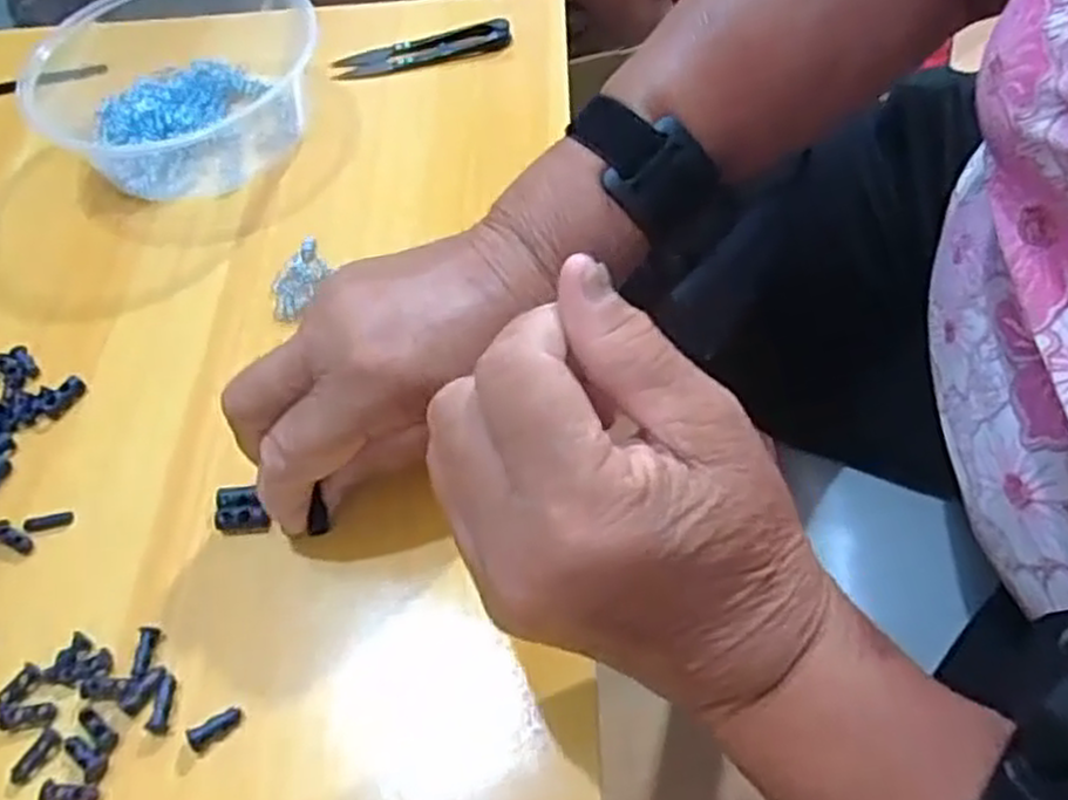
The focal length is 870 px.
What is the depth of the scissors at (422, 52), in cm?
50.4
